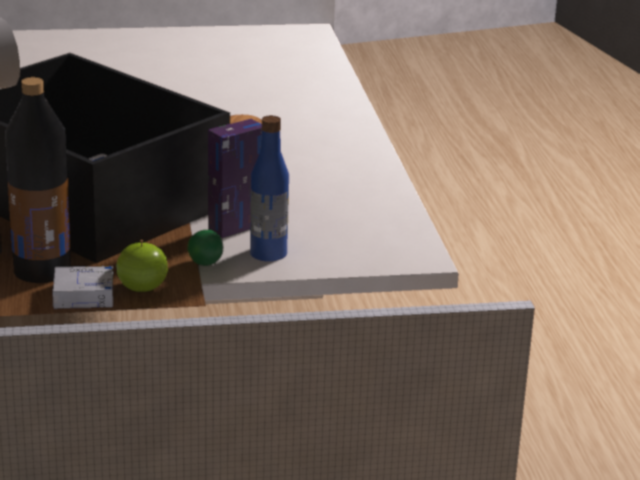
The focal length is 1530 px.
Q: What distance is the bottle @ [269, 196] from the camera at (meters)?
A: 2.38 metres
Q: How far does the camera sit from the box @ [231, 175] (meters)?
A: 2.46 metres
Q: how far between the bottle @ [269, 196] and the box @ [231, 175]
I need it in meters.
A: 0.11 metres
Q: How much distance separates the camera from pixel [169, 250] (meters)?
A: 2.45 metres
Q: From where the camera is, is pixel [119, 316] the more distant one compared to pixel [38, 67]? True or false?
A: true
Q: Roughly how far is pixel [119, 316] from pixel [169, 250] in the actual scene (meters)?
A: 1.27 metres
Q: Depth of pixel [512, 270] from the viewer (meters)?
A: 3.97 metres
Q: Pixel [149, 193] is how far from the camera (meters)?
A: 2.44 metres
